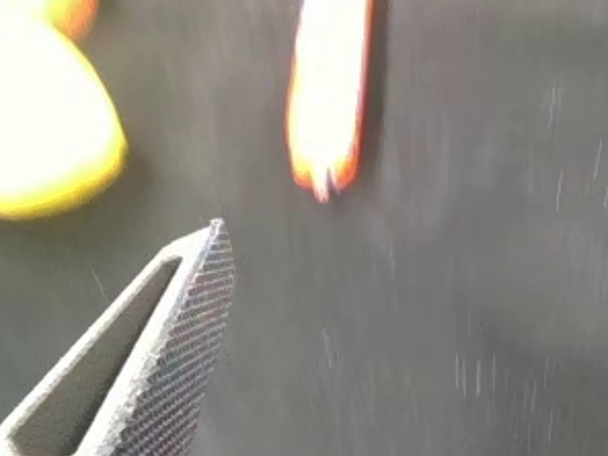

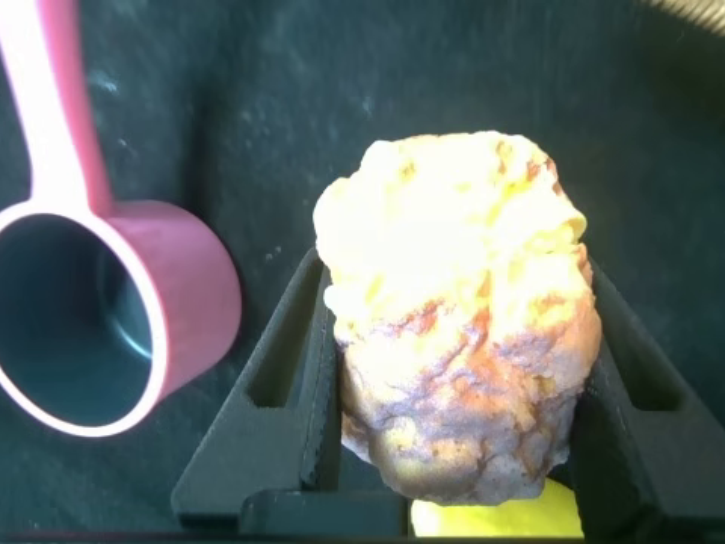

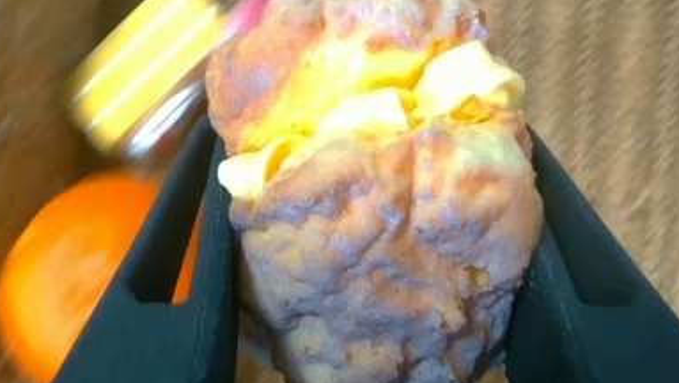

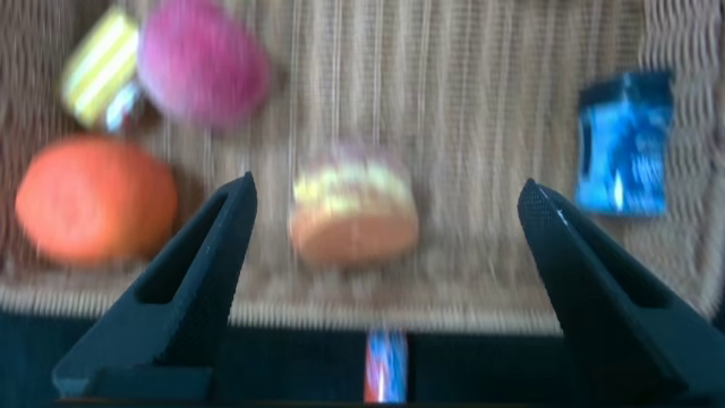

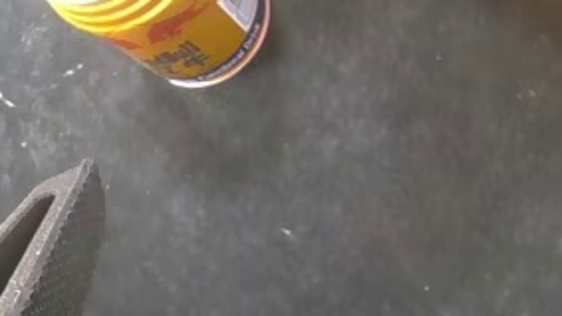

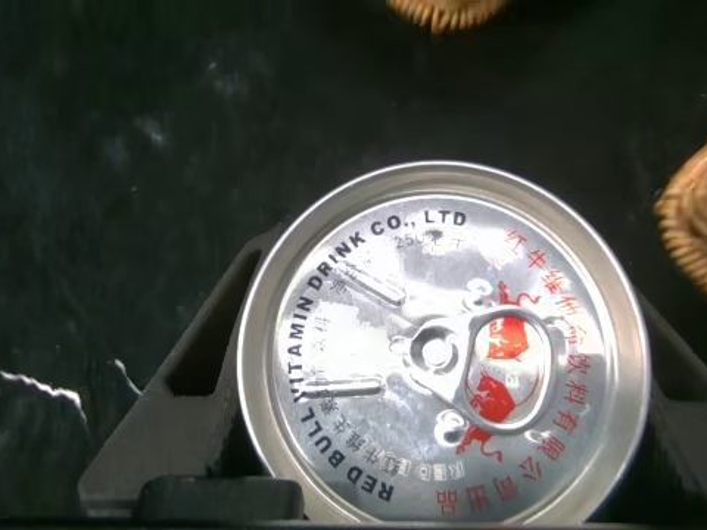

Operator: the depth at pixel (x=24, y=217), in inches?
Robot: 7.7 in.
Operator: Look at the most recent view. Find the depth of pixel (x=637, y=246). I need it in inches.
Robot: 6.1 in.
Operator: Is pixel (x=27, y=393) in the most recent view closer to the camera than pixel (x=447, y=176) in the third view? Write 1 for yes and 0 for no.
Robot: 0
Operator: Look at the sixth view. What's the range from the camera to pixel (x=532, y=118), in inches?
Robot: 6.8 in.
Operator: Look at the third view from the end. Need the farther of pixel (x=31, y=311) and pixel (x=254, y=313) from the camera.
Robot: Pixel (x=31, y=311).
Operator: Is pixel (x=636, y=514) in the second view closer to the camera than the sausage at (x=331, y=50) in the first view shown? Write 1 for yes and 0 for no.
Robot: 1
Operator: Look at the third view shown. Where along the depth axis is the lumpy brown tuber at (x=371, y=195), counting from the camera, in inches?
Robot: 3.2 in.
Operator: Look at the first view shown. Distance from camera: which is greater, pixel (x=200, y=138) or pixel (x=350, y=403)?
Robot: Pixel (x=200, y=138).
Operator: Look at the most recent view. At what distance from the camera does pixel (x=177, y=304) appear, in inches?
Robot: 7.0 in.
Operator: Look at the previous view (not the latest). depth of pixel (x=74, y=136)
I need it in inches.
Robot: 12.1 in.
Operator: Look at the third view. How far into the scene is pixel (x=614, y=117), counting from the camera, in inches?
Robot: 9.0 in.
